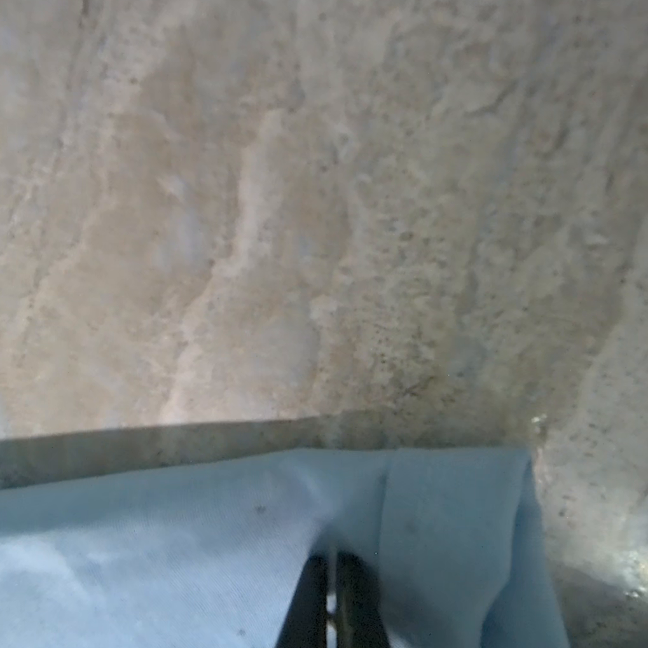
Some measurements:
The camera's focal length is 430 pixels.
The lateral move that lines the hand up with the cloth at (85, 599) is 55 millimetres left.
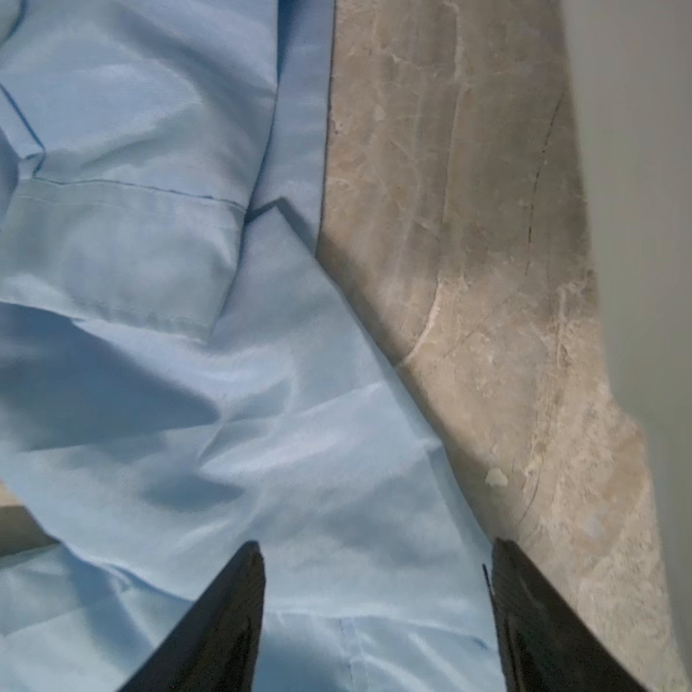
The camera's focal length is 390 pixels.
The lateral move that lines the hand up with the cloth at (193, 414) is 82 millimetres left.
